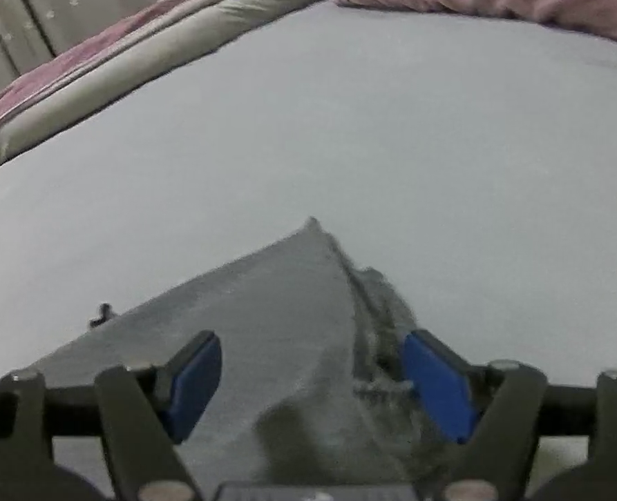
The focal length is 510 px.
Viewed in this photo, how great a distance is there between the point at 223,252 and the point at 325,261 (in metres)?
0.084

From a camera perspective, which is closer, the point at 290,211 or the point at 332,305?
the point at 332,305

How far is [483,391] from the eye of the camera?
0.289 ft

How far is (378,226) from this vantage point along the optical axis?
0.275 metres

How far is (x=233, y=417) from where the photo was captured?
17.9cm

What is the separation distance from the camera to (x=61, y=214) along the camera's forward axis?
48.6cm

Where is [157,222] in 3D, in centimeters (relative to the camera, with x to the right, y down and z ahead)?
(-11.5, -2.1, 38.0)

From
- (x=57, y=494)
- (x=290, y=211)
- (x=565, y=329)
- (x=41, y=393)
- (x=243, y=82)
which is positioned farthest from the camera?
(x=243, y=82)

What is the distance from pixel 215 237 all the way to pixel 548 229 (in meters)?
0.202

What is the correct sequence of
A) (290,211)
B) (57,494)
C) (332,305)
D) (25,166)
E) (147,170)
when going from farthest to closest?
(25,166) > (147,170) > (290,211) > (332,305) > (57,494)

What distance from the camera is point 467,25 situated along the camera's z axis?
46.0 cm

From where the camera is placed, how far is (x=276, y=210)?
12.91 inches

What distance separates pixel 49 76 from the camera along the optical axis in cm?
83.5

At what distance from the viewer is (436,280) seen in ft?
0.749

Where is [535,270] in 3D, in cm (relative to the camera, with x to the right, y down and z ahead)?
(9.9, 0.9, 20.9)

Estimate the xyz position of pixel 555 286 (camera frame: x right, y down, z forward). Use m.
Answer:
(0.103, 0.016, 0.197)

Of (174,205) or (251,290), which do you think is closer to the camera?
(251,290)

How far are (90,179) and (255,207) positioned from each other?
0.289 metres

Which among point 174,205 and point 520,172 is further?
point 174,205

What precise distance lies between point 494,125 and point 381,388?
0.692ft

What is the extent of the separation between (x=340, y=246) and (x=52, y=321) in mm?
210

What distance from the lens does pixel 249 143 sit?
43.3cm

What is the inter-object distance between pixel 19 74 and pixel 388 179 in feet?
7.267
